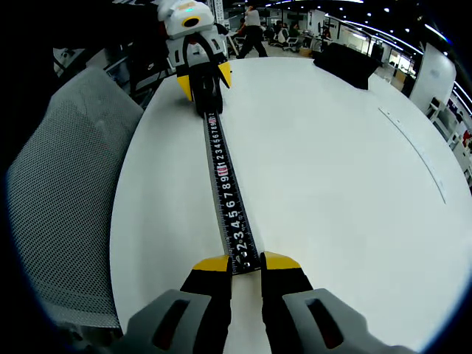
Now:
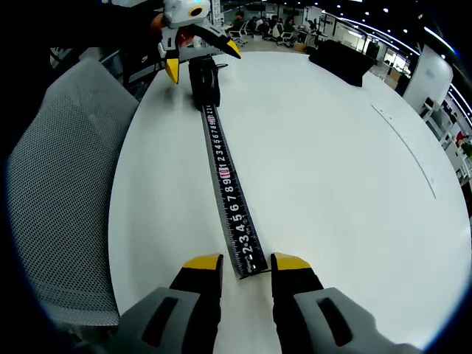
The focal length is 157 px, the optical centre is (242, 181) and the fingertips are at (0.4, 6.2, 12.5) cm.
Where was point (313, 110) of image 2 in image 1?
[319, 116]
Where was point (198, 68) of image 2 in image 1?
[199, 76]
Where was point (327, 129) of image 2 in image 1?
[332, 135]
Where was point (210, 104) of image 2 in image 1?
[213, 111]
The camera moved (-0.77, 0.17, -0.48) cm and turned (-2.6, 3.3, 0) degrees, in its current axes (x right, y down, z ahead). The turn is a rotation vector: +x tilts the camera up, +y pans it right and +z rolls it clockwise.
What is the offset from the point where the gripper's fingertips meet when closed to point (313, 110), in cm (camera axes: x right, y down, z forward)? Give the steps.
Same point in image 1: (319, 116)
Lens distortion: too large to triangulate
Depth ≈ 24.0 cm
Right of the camera ≈ 12.9 cm
Down from the camera ≈ -12.6 cm
From the fingertips = (right, down, depth) - fingertips = (12.9, -12.6, 24.0) - (0.4, 6.2, 12.5) = (12.5, -18.8, 11.5) cm
Would closing now pinch that exact spot? no
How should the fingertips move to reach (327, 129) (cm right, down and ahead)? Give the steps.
Same point in image 1: (332, 135)
Lens distortion: too large to triangulate
Depth ≈ 21.5 cm
Right of the camera ≈ 13.6 cm
Down from the camera ≈ -8.3 cm
From the fingertips = (right, down, depth) - fingertips = (13.6, -8.3, 21.5) - (0.4, 6.2, 12.5) = (13.2, -14.5, 9.0) cm
Would closing now pinch that exact spot? no
